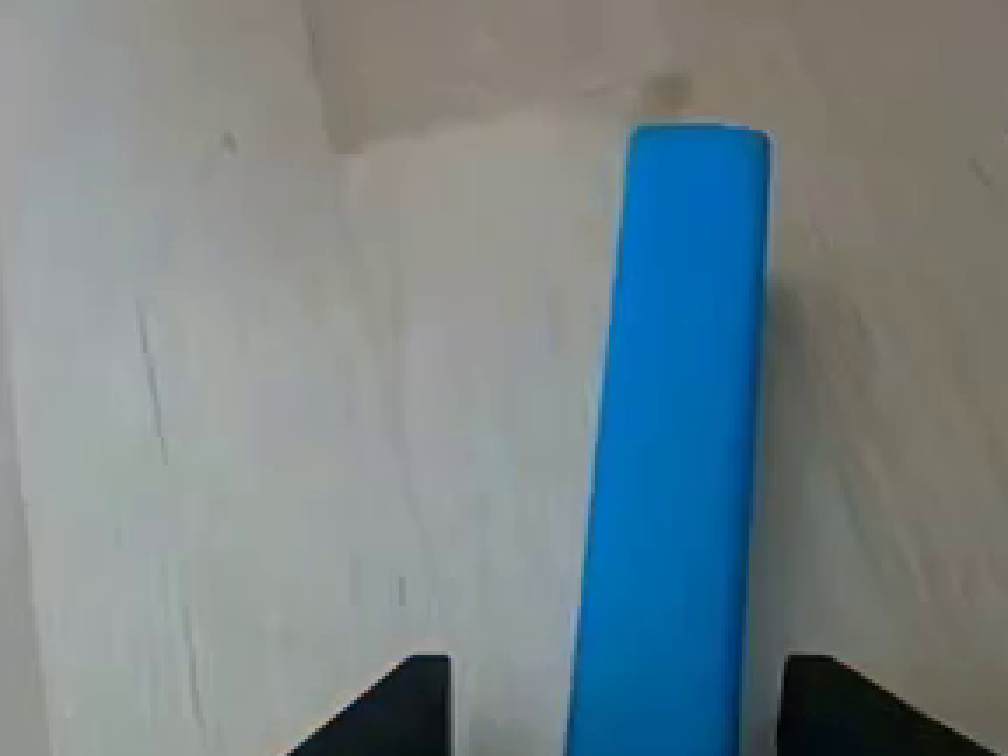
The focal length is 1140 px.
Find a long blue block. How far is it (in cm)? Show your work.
Pixel: (670, 491)
Endpoints: (590, 498), (754, 509)
Apparent span = √((754 − 590)² + (509 − 498)²) = 164 px
True span ≈ 1.5 cm
Depth = focal length × true span / apparent span = 1140 × 1.5 / 164 = 10.4 cm
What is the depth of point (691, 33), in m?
0.150
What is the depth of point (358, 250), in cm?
14.4
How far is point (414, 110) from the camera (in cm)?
15.0
